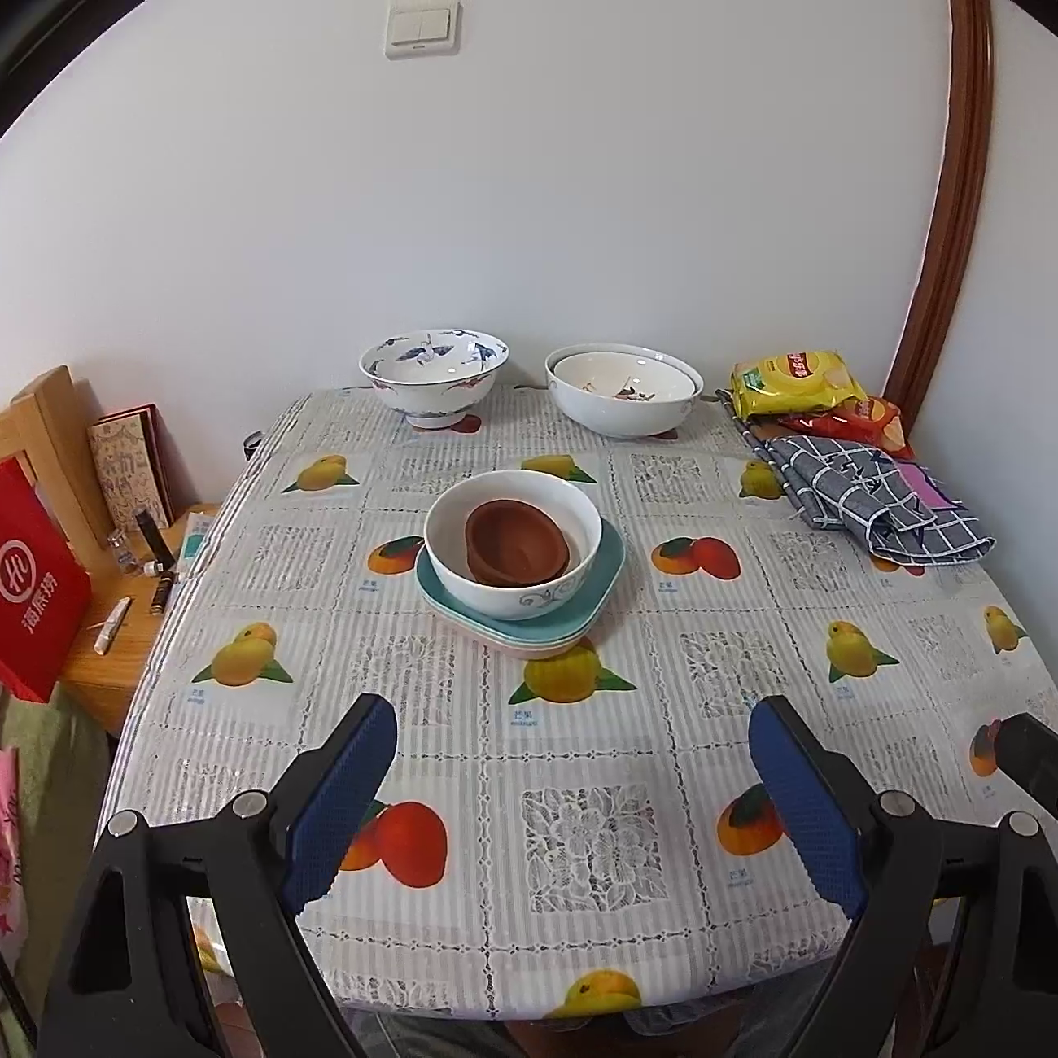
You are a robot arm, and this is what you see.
### Width across the brown dish located at (512,539), please. Give it in cm.
My estimate is 7.2 centimeters.

### Which is closer: the blue-patterned bowl located at (434,369), the fruit-print tablecloth located at (607,758)?
The fruit-print tablecloth is closest.

### What's the 3D distance the blue-patterned bowl located at (434,369) to the fruit-print tablecloth located at (607,758), in cm?
Roughly 53.4 centimeters.

### Camera distance of the brown dish located at (512,539), in cm?
It's 34.6 centimeters away.

